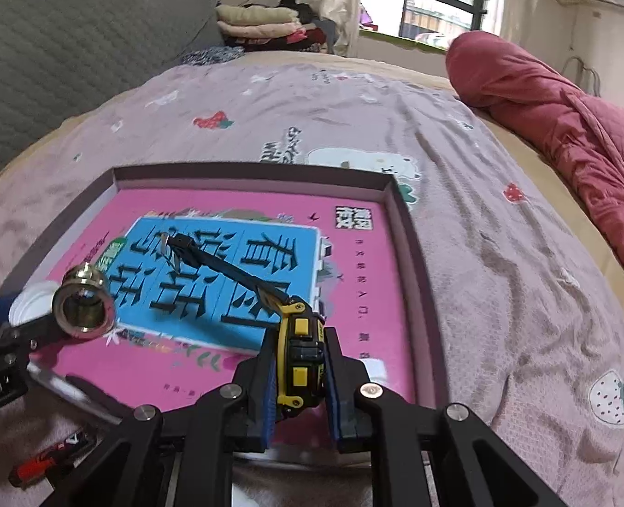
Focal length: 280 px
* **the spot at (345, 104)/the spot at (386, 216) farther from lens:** spot at (345, 104)
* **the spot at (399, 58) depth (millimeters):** 2166
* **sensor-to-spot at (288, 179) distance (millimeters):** 256
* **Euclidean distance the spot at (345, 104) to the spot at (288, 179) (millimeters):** 328
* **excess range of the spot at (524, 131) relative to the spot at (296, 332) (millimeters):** 513
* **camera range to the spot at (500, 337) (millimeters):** 168
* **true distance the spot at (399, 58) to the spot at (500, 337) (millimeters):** 2881
